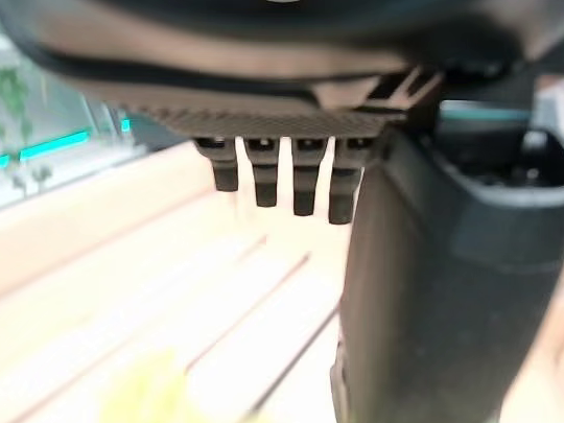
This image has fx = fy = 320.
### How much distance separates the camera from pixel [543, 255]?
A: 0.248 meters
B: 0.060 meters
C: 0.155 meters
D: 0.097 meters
B: 0.060 meters

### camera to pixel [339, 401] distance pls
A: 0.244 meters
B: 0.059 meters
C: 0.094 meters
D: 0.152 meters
C: 0.094 meters

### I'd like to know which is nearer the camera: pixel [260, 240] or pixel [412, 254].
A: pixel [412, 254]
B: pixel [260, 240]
A: pixel [412, 254]

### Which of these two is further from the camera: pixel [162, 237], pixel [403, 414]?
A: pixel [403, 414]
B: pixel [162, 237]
B: pixel [162, 237]

